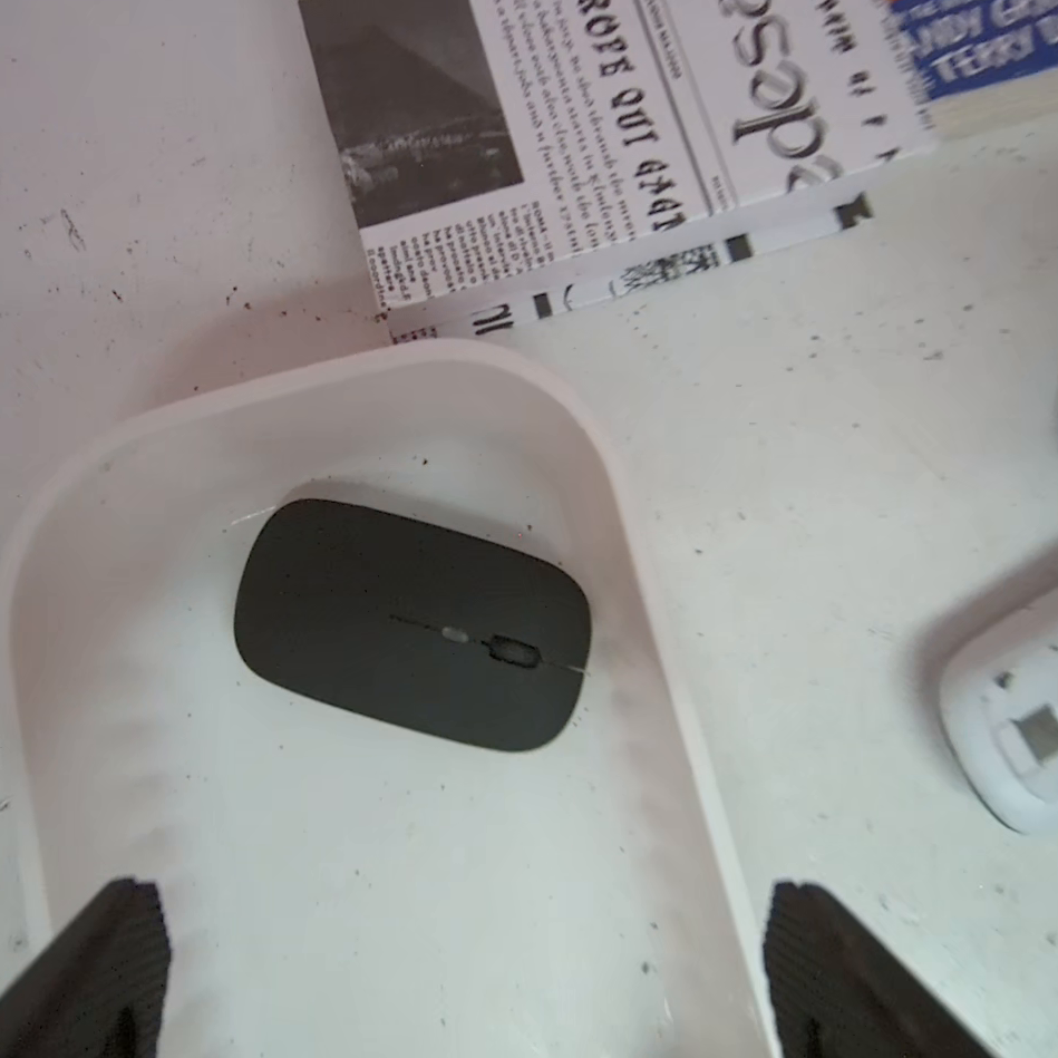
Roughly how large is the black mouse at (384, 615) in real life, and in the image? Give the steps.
Actual size ≈ 10.8 cm
Edges: (243, 574), (582, 673)
Apparent size = √((582 − 243)² + (673 − 574)²) = 353 px
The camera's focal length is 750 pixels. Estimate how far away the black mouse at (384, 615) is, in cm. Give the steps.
Depth = focal length × actual size ÷ apparent size = 750 × 10.8 ÷ 353 = 22.9 cm
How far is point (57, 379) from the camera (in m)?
0.260
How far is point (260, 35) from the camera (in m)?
0.283
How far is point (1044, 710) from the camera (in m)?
0.224
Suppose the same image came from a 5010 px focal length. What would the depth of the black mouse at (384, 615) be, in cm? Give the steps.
Depth = focal length × actual size ÷ apparent size = 5010 × 10.8 ÷ 353 = 153.3 cm
